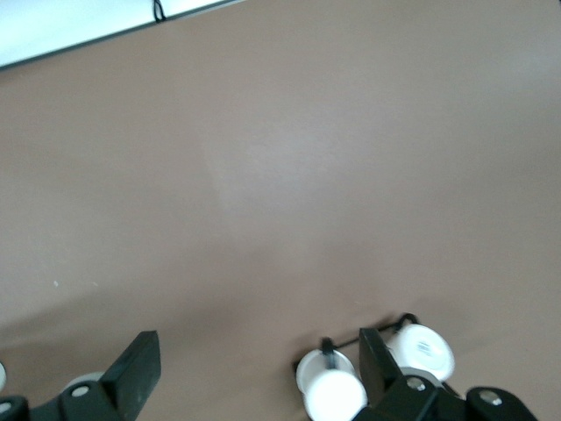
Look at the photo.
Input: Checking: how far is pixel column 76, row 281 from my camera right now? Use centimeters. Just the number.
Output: 59.2
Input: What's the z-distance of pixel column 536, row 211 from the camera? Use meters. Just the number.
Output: 0.677
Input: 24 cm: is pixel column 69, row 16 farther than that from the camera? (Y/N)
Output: Y
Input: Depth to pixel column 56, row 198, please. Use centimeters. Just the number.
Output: 58.3
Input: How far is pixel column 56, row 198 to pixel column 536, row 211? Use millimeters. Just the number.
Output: 908
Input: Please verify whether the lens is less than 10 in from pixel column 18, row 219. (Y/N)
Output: N
